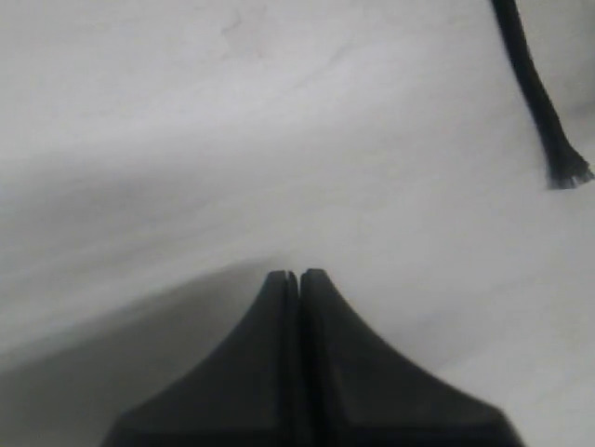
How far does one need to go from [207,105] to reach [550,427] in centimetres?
20.5

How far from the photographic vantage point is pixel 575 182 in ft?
0.674

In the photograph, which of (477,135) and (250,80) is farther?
(477,135)

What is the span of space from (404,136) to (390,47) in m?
0.033

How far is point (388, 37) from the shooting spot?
16.8 centimetres

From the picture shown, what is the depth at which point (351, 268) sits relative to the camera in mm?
169

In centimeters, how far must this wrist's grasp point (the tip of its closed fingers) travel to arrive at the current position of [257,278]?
4.0

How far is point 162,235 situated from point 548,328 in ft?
0.566

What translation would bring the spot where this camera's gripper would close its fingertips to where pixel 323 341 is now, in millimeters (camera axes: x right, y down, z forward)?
(3, -7, -38)

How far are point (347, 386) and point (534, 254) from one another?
166 mm

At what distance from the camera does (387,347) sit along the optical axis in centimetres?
7.9

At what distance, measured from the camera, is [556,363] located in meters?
0.208

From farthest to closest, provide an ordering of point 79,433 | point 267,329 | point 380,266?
point 380,266
point 79,433
point 267,329

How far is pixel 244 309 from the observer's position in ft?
0.508

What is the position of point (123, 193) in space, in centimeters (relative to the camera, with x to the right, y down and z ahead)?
(-5.2, -0.3, 13.9)

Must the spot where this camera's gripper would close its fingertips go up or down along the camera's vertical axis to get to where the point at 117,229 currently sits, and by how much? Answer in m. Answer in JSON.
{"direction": "up", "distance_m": 0.024}

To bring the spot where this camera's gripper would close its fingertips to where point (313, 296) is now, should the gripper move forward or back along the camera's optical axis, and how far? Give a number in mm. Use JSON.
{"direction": "back", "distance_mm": 20}

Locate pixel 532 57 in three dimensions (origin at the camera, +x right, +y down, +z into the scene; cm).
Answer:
(9.8, -6.1, 19.3)

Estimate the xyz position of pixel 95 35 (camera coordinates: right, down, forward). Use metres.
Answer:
(-0.058, -0.048, 0.133)

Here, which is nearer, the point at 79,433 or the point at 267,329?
the point at 267,329

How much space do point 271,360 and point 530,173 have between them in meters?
0.165

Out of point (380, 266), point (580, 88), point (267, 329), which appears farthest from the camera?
point (580, 88)

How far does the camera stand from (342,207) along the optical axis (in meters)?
0.166

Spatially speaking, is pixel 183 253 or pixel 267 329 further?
pixel 183 253

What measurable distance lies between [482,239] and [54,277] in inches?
6.18

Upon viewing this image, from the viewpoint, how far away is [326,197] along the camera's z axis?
0.536 ft

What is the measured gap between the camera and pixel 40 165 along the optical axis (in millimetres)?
131
